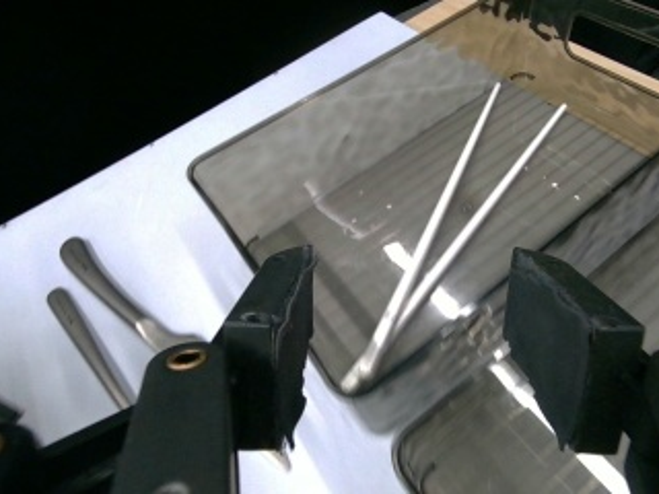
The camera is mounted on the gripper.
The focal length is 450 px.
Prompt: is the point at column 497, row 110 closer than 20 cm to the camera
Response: nope

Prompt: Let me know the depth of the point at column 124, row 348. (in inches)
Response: It's roughly 11.0 in from the lens.

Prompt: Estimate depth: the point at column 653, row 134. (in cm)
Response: About 26.9 cm from the camera.

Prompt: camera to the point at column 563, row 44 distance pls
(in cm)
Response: 29.3 cm, roughly.

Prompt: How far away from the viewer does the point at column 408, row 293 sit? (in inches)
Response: Approximately 9.9 in.

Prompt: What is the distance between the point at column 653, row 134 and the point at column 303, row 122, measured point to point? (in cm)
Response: Best guess: 22.2 cm.

